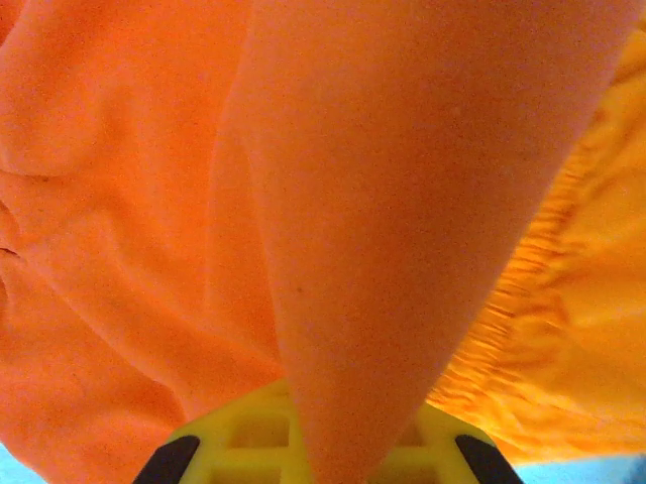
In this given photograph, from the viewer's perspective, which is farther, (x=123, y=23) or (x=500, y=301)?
(x=500, y=301)

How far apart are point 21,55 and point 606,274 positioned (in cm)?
26.3

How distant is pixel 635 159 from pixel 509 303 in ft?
0.29

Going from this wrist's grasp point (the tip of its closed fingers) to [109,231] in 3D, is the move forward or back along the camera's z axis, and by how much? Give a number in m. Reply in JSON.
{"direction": "forward", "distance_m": 0.048}

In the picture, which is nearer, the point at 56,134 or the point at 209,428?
the point at 209,428

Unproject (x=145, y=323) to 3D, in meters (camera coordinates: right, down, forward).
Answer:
(-0.064, 0.029, 0.145)

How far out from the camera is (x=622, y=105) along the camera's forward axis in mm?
177

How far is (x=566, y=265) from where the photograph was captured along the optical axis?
20.1 centimetres

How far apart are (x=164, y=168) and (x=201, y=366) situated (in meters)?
0.07

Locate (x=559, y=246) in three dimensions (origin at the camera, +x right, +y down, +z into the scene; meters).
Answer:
(0.120, 0.002, 0.196)

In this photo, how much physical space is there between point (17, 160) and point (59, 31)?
47 millimetres

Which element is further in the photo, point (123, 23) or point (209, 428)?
point (123, 23)

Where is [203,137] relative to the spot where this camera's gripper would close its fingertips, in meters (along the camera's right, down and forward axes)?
(-0.039, -0.069, 0.035)

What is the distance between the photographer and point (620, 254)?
196 millimetres

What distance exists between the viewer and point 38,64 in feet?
0.41

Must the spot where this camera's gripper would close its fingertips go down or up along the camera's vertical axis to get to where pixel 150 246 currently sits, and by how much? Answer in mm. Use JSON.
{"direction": "up", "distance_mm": 34}

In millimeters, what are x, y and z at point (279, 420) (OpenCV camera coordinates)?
(-7, 32, 71)

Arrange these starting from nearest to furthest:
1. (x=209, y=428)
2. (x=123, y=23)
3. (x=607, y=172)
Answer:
(x=209, y=428)
(x=123, y=23)
(x=607, y=172)

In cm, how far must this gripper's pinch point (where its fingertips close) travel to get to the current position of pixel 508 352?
16.5

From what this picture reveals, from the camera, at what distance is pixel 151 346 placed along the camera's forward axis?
14.5 cm

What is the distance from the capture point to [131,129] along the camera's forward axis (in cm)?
13.2

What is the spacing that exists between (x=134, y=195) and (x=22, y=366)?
9.6 centimetres

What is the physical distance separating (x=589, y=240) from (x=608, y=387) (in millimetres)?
89

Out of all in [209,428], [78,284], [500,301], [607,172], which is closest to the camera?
[209,428]

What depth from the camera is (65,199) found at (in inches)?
5.68

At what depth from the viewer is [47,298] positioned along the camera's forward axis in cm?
16.0

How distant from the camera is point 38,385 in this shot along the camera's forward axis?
0.548 feet
